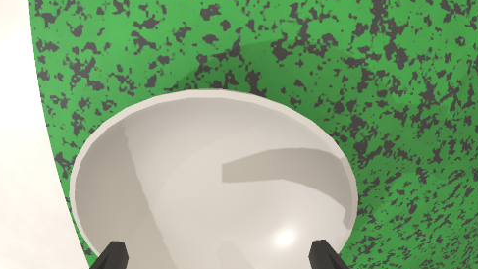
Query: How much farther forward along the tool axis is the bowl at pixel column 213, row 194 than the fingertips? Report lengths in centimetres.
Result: 5 cm along the approach axis.
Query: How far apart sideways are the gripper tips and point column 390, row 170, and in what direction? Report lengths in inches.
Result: Close to 4 in to the right.
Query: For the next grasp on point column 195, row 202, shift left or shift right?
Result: Left, no doubt.
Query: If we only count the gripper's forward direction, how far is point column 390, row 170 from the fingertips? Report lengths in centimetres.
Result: Approx. 5 cm.
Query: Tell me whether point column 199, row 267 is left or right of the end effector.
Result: I'd say left.
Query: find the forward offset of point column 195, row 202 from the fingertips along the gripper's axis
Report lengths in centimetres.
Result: 5 cm more.
